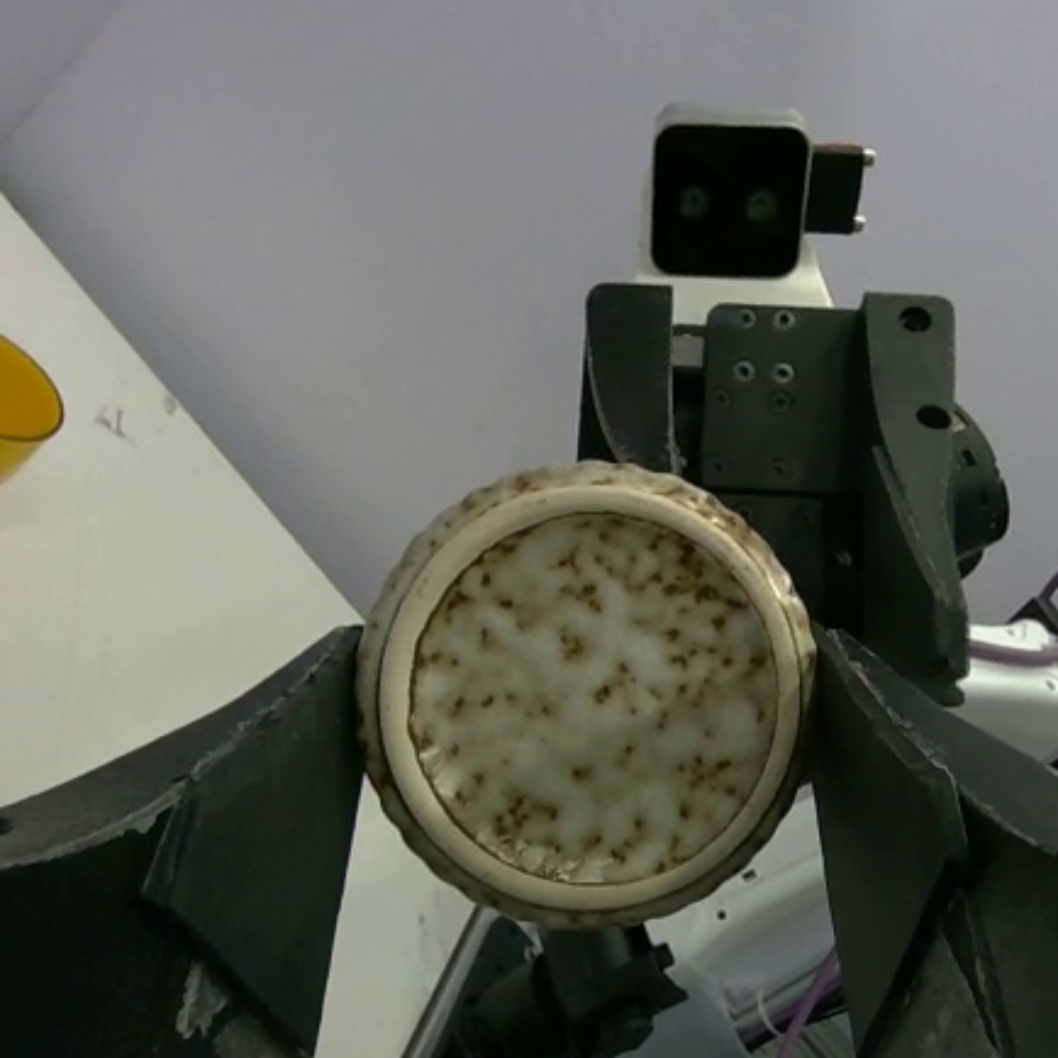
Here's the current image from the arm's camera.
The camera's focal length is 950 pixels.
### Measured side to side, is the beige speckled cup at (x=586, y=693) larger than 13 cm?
No.

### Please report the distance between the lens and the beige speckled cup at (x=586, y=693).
13.1 cm.

